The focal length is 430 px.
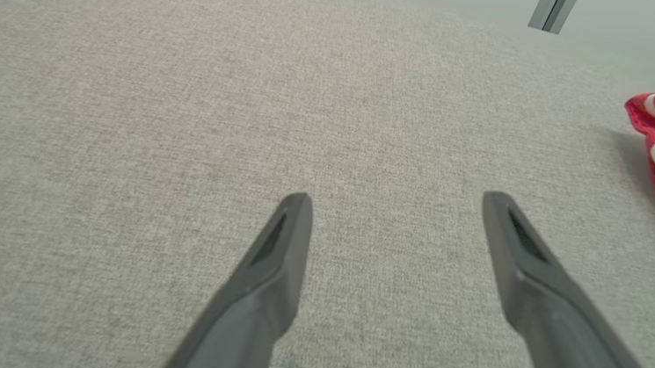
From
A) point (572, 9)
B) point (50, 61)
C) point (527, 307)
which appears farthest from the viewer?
point (572, 9)

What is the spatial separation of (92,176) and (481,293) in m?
0.157

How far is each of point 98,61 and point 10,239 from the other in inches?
4.17

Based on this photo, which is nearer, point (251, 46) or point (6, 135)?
point (6, 135)

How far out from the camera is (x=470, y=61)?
11.21 inches

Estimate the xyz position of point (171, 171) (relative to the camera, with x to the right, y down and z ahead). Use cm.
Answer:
(-6.2, -0.5, 18.8)

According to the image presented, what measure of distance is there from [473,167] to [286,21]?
0.163 m

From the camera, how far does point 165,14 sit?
273mm

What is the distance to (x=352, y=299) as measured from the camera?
0.160 meters

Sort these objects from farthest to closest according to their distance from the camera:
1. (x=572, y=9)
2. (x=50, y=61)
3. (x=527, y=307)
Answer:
(x=572, y=9) → (x=50, y=61) → (x=527, y=307)

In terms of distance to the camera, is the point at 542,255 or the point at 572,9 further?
the point at 572,9

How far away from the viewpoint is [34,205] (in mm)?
172

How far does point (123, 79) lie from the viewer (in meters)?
0.224

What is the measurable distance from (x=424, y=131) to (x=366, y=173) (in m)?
0.048

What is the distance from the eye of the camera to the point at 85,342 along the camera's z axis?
0.480 ft

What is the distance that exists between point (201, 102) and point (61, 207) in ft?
0.246

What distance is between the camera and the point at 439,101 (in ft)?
0.806

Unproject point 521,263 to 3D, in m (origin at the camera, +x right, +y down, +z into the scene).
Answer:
(0.037, 0.016, 0.080)

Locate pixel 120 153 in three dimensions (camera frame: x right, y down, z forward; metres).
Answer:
(-0.083, -0.013, 0.192)

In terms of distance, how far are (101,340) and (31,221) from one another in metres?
0.053

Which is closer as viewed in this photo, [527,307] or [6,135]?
[527,307]

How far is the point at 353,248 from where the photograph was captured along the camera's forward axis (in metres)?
0.173

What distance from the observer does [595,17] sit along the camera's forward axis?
585 mm
